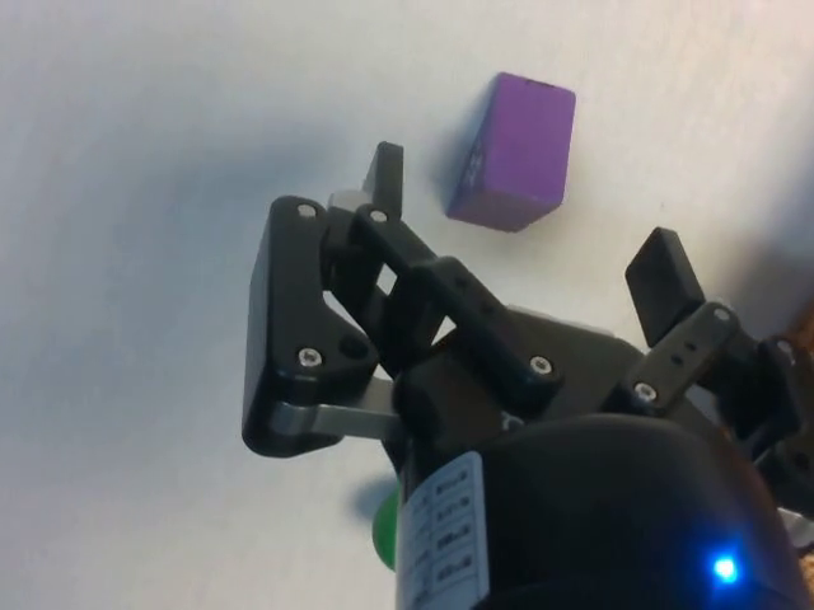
- the block at pixel (513, 178) width across (cm): 3.4
- length of the block at pixel (513, 178) (cm): 5.6
- the block at pixel (513, 178) depth (cm): 25.6
